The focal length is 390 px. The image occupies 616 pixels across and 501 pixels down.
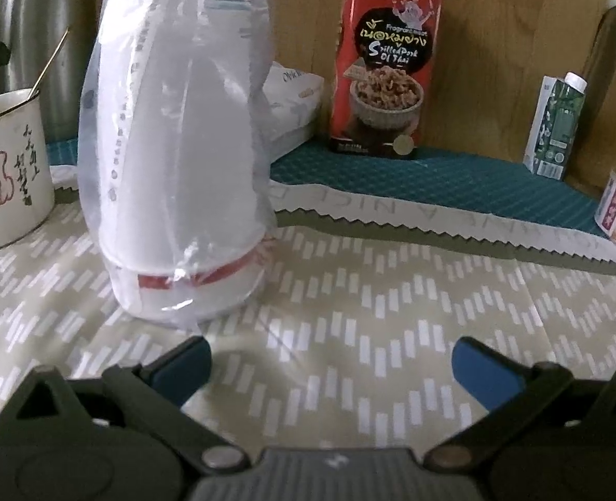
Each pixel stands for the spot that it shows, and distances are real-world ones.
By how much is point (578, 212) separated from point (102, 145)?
37.2cm

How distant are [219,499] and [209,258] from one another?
0.109 meters

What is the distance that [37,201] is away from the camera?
0.674ft

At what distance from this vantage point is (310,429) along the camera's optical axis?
4.96 inches

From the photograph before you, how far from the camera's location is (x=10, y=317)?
14.5 cm

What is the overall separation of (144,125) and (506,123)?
439mm

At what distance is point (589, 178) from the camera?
16.30 inches

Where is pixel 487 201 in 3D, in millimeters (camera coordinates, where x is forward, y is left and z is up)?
(286, -145, 39)

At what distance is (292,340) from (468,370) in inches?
2.90

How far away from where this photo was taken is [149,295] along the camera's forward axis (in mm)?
152

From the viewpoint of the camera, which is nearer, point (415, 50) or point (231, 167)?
point (231, 167)

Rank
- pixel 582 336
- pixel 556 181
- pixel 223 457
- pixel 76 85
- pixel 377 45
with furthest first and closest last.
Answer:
pixel 556 181
pixel 76 85
pixel 377 45
pixel 582 336
pixel 223 457

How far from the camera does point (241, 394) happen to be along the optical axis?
13.6 cm

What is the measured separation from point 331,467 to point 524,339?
0.490ft

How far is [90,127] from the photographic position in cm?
13.5

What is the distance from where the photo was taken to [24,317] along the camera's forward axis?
0.478 ft

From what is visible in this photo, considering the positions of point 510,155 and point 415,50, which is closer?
point 415,50

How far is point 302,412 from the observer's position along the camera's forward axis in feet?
0.432

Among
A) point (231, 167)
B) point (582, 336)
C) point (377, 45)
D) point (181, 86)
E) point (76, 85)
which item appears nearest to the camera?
point (181, 86)

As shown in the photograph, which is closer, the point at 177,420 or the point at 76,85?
the point at 177,420

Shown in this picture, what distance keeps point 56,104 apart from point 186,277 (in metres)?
0.324

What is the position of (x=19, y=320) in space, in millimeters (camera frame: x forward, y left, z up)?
(144, 138, -33)

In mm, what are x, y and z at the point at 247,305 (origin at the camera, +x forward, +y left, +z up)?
(174, 28, -25)
